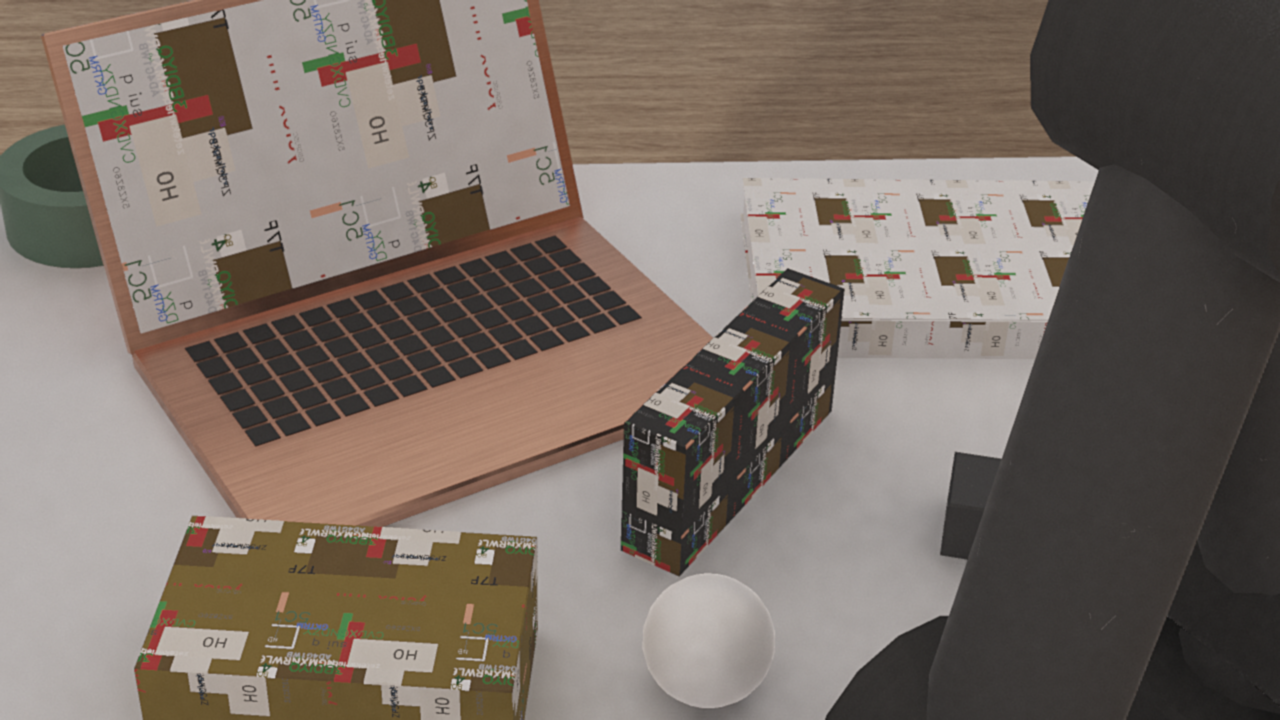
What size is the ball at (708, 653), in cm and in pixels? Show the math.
Real span ~ 6.5 cm
Opposite edges: (708, 574), (708, 707)
Apparent span = 707 - 574 = 133 px
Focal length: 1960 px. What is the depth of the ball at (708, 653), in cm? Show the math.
Depth = focal length * real span / apparent span = 1960 * 6.5 / 133 = 95.8 cm
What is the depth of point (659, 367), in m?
1.21
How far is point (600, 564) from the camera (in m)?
1.08
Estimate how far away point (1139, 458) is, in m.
0.75
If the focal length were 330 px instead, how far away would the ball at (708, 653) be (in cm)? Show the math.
Depth = focal length * real span / apparent span = 330 * 6.5 / 133 = 16.1 cm
